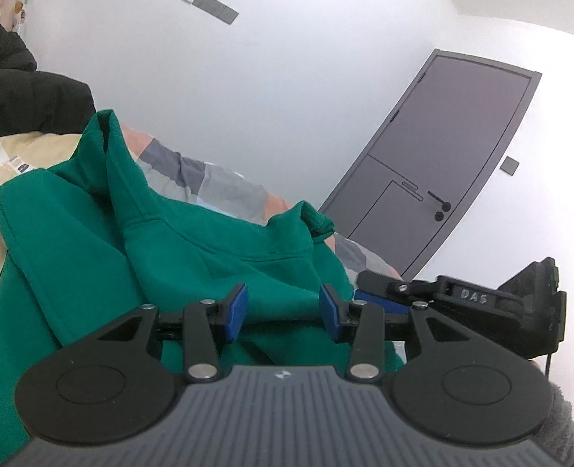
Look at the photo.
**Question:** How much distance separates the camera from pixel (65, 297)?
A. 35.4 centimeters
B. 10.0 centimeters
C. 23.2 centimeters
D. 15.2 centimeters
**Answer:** D

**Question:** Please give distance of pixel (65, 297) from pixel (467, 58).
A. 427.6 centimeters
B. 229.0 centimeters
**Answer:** B

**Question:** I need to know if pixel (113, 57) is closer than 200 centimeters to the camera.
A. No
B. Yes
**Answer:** B

